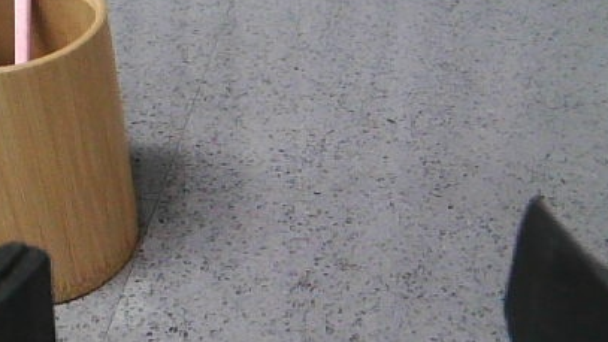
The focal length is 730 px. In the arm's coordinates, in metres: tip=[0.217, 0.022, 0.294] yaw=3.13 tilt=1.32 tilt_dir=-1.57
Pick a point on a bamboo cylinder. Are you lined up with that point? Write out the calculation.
Bamboo cylinder: at (24, 136)
Where the gripper would land, going straight down: below the picture
Error right in the picture ≈ -0.098 m
Error up in the picture ≈ 0.145 m
Picture right, in the arm's axes = (cos(yaw), sin(yaw)) = (cos(3.13), sin(3.13)) = (-1.000, 0.012)
Picture up, in the arm's axes = (-sin(yaw), cos(yaw)) = (-0.012, -1.000)
Move = error right * picture right + error up * picture up = -0.098 * (-1.000, 0.012) + 0.145 * (-0.012, -1.000) = (0.096, -0.146) m
Target = tip + move = (0.217, 0.022) + (0.096, -0.146) = (0.313, -0.124) m
Distance to move = sqrt(0.096^2 + (-0.146)^2) = 0.175 m
Lined up (within 0.02 m)? 0.175 >= 0.02, so no
